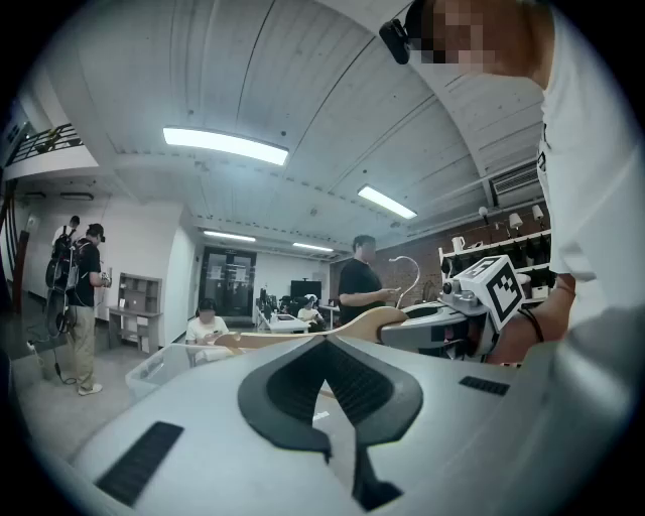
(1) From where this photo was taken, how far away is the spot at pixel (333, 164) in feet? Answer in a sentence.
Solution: The depth is 6.0 feet.
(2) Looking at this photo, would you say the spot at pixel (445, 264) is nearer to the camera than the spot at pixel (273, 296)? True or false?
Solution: True.
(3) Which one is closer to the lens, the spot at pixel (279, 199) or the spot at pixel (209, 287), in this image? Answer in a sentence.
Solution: The spot at pixel (279, 199) sits closer.
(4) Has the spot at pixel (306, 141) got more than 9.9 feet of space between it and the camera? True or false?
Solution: False.
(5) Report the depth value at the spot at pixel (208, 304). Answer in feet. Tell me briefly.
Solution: Roughly 4.1 feet from the viewpoint.
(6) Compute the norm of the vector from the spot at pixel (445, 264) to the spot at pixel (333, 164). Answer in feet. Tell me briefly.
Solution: Approximately 8.0 feet.
